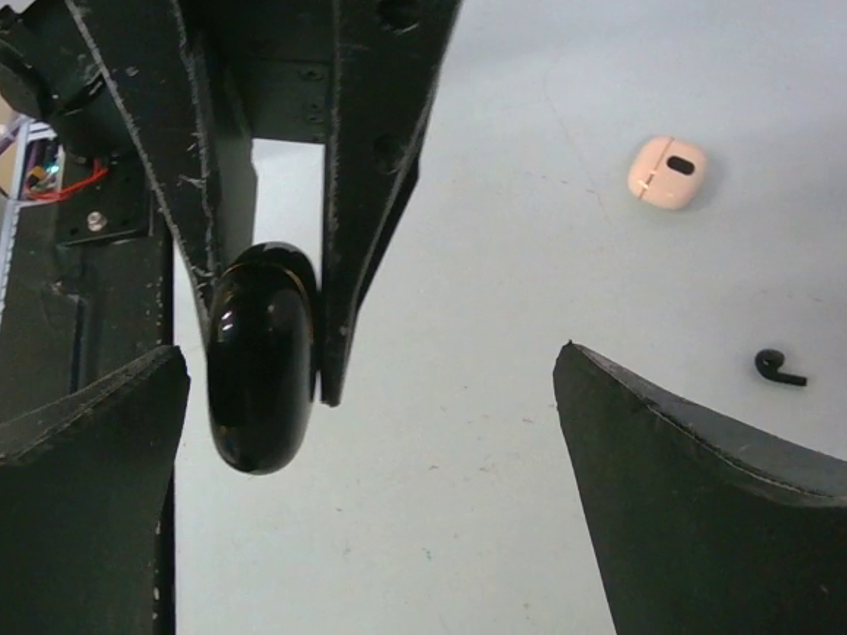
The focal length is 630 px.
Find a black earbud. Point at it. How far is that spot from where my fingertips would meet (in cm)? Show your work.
Where the fingertips would meet: at (370, 359), depth: about 14.9 cm
Black earbud: at (261, 313), depth: about 13.6 cm
Forward = object depth - fingertip depth = 13.6 - 14.9 = -1.3 cm
Right of the fingertips: about -2.4 cm
Down from the fingertips: about -1.1 cm
Straight-line distance = sqrt(forward^2 + right^2 + down^2) = sqrt((-1.3)^2 + (-2.4)^2 + (-1.1)^2) = 2.9 cm
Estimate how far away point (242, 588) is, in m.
0.354
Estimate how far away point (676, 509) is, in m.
0.091
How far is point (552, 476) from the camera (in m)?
0.364
